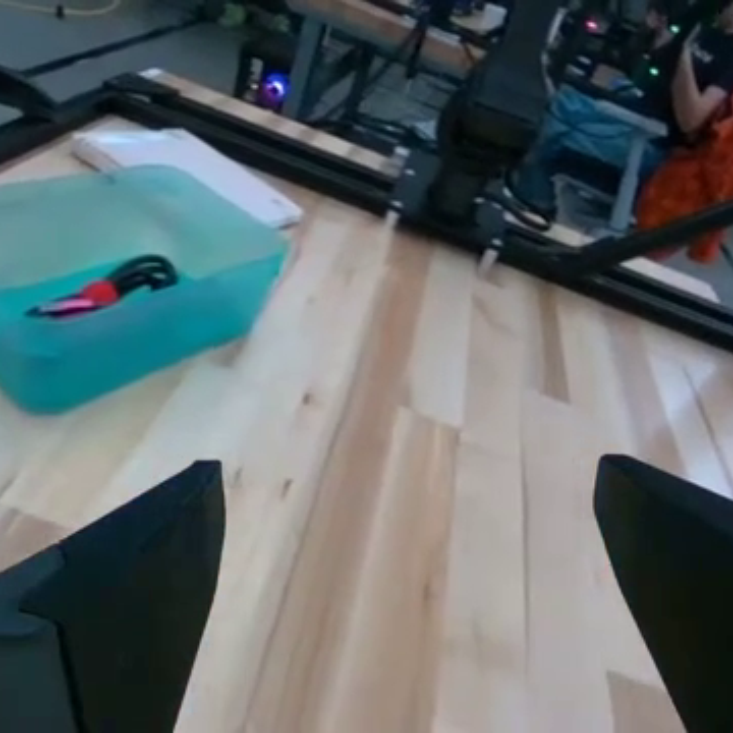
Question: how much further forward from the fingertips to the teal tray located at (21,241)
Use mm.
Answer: 303 mm along the approach axis.

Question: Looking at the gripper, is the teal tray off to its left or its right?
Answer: From what I can see, left.

